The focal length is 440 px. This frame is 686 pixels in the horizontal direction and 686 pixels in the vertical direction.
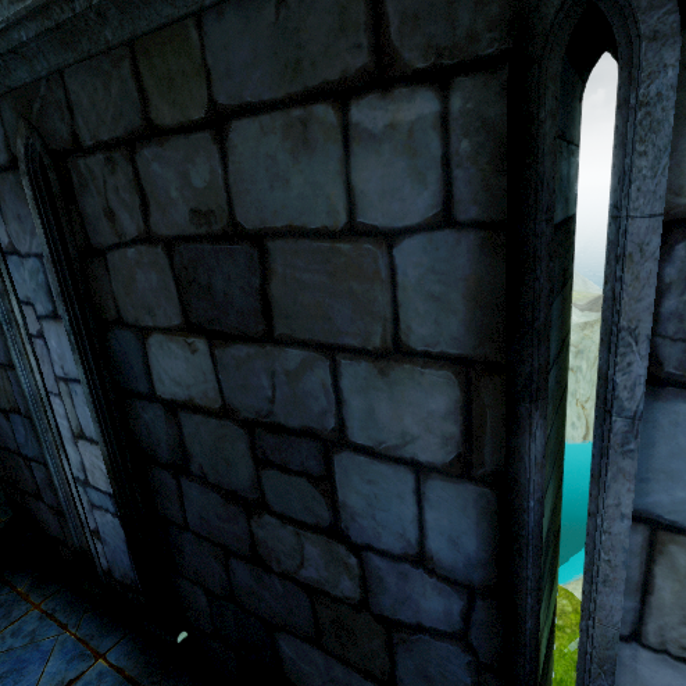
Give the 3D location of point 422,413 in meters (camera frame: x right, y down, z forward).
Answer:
(0.30, 0.26, 1.67)

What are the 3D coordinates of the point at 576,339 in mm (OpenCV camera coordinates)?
(14576, -221, 26827)

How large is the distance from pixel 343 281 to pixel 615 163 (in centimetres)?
94

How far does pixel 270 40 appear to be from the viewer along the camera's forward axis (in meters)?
1.54

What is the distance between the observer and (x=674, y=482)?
1260 mm

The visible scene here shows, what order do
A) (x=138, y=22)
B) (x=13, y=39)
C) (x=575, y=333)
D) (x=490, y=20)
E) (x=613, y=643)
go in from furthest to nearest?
(x=575, y=333)
(x=13, y=39)
(x=138, y=22)
(x=613, y=643)
(x=490, y=20)

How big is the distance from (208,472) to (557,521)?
1.84 meters

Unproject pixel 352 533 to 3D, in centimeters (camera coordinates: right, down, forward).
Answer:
(5, 89, 210)

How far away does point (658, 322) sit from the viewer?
3.80ft

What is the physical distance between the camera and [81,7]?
187cm

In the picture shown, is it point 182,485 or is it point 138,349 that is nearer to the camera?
point 138,349

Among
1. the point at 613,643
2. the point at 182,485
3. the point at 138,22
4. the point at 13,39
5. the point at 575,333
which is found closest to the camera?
the point at 613,643

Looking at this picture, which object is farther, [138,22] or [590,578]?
[138,22]

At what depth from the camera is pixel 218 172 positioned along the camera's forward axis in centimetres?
186

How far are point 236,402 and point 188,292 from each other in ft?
1.92

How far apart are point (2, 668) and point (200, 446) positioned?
2.79 metres

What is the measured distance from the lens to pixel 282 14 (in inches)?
58.4

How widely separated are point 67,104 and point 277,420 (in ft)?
6.19

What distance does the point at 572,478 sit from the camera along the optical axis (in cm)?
2572

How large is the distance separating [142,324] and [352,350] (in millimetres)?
1361

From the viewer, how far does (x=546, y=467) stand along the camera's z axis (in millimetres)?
1523

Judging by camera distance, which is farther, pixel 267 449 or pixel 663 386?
pixel 267 449

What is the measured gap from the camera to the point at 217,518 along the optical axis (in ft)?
8.89
